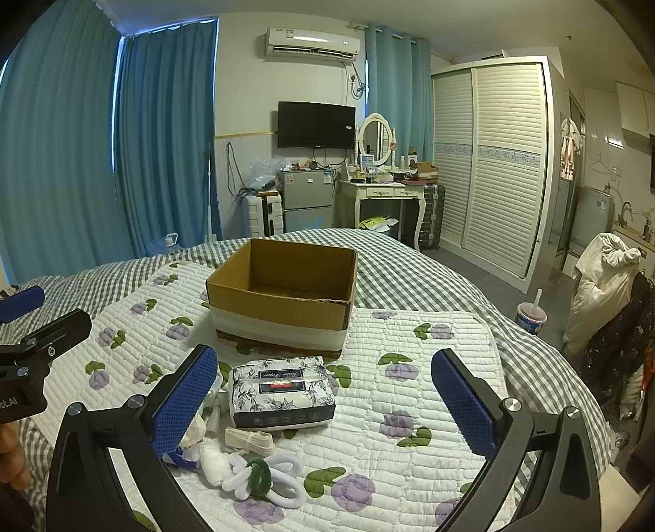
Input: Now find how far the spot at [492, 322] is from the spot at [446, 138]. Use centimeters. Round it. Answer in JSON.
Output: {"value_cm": 262}
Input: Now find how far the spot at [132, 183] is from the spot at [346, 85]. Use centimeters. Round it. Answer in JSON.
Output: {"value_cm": 219}
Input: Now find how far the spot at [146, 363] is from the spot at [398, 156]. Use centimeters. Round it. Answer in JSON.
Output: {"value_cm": 270}
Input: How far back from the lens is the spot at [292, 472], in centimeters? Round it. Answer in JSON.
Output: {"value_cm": 20}
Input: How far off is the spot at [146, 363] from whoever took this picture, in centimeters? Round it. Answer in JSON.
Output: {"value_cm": 33}
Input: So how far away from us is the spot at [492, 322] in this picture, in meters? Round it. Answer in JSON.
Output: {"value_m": 0.41}
